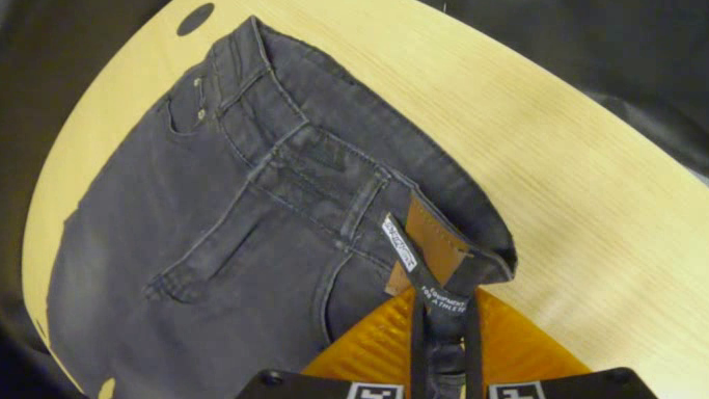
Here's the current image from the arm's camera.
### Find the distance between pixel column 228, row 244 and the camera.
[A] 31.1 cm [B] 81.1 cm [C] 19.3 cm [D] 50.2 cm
C

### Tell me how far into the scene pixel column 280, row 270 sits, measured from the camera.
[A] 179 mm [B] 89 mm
A

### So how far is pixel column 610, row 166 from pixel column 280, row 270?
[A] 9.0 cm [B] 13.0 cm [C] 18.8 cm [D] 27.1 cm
C

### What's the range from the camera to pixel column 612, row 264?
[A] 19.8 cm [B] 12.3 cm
B

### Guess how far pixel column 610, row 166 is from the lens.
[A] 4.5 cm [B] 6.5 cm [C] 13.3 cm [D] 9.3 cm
C

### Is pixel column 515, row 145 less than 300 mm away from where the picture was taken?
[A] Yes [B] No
A

